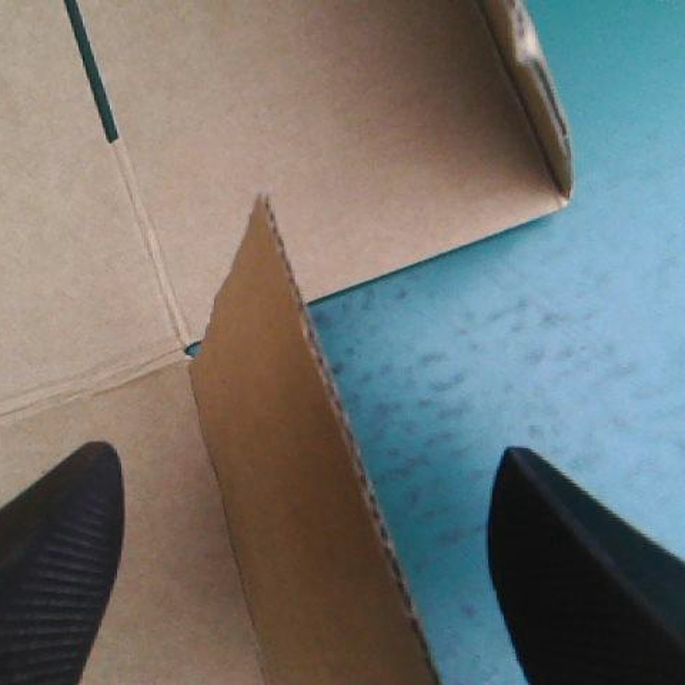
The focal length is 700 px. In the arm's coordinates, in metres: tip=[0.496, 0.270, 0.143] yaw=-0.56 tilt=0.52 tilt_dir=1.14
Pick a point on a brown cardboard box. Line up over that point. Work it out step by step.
Brown cardboard box: pixel (34, 264)
Spot straight below the gripper: (318, 469)
Gap right in the image: about -0.079 m
Gap up in the image: about 0.053 m
Image right, in the arm's axes = (cos(yaw), sin(yaw)) = (cos(-0.56), sin(-0.56)) = (0.847, -0.531)
Image up, in the arm's axes = (-sin(yaw), cos(yaw)) = (0.531, 0.847)
Move = gap right * image right + gap up * image up = -0.079 * (0.847, -0.531) + 0.053 * (0.531, 0.847) = (-0.039, 0.087) m
Goal = tip + move = (0.496, 0.270) + (-0.039, 0.087) = (0.457, 0.357) m
Distance to move = sqrt((-0.039)^2 + 0.087^2) = 0.095 m
Already lined up (within 0.02 m)? 0.095 >= 0.02, so no
